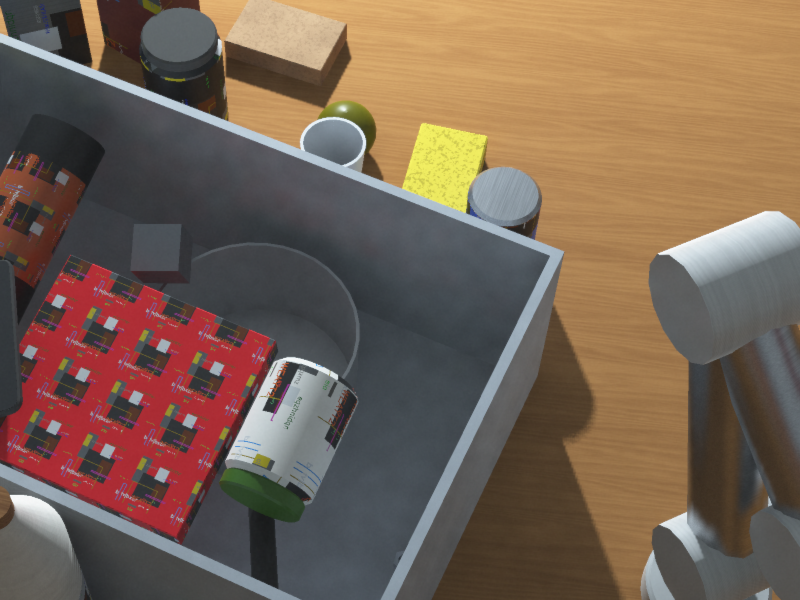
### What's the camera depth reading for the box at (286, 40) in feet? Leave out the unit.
5.7

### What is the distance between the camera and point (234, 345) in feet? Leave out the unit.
4.4

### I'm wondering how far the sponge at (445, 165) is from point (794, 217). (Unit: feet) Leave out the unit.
1.3

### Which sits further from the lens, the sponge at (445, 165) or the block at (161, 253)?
sponge

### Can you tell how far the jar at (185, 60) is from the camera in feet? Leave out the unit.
5.1

